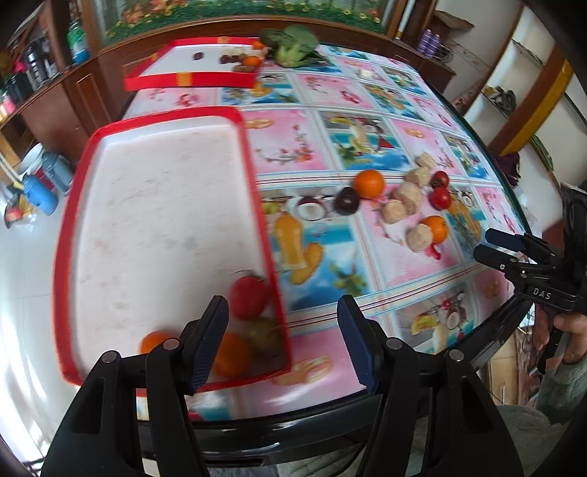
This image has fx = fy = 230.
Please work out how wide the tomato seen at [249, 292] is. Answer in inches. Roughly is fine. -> About 1 inch.
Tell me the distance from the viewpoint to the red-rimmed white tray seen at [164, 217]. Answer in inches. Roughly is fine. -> About 8 inches.
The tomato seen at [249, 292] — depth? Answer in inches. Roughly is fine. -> Around 6 inches.
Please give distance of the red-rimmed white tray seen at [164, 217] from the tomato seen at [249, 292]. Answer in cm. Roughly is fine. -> I'd say 11 centimeters.
